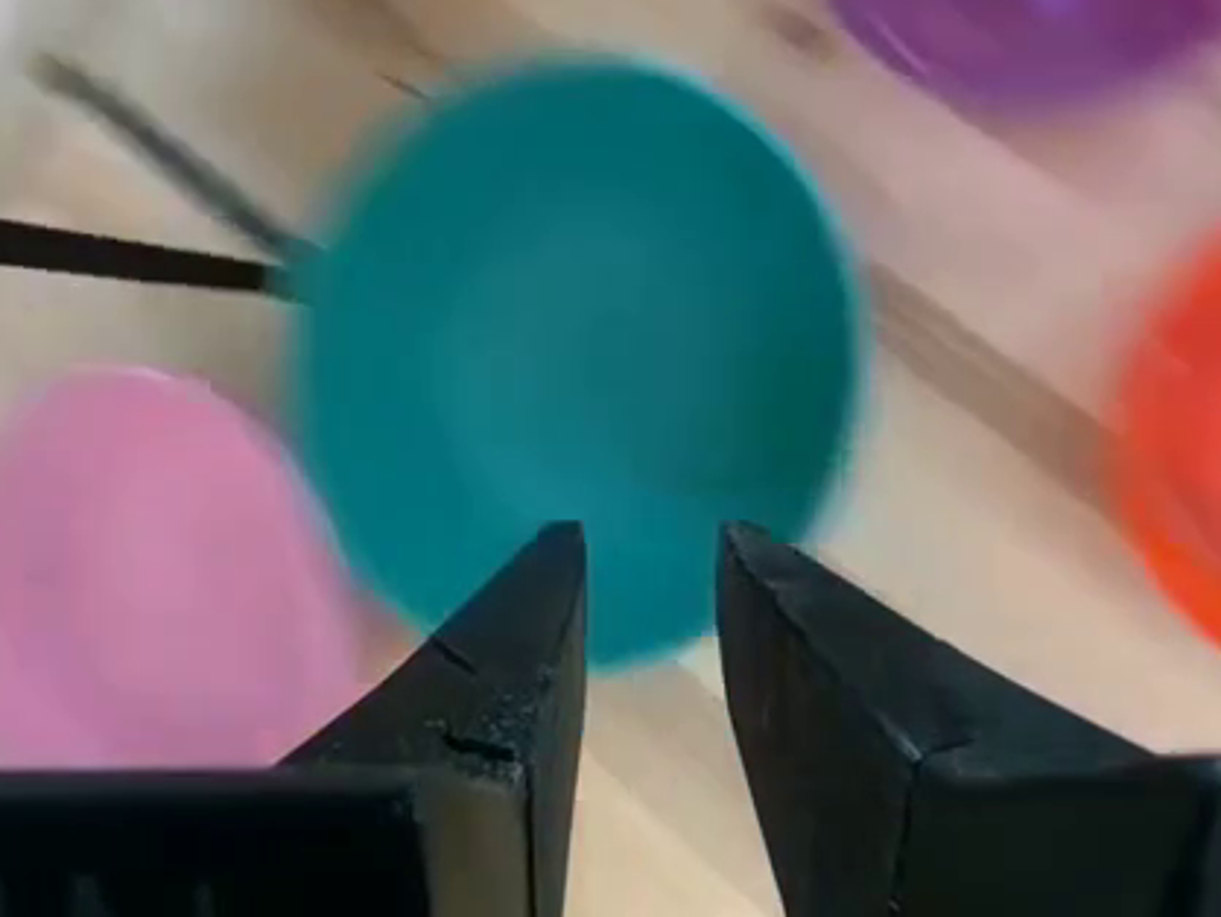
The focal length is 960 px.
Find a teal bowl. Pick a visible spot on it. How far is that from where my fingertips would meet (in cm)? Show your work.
Where the fingertips would meet: at (667, 580), depth ≈ 10.9 cm
Teal bowl: at (573, 357), depth ≈ 29.0 cm
Ahead = object depth - fingertip depth = 29.0 - 10.9 = 18.1 cm
Right of the fingertips ≈ -1.1 cm
Down from the fingertips ≈ -3.7 cm
Total distance = √(ahead² + right² + down²) = √(18.1² + (-1.1)² + (-3.7)²) = 18.5 cm
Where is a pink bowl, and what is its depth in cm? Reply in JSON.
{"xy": [147, 623], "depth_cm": 34.0}
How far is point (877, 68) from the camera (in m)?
0.261
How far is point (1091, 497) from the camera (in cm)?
25.3
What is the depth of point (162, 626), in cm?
34.1
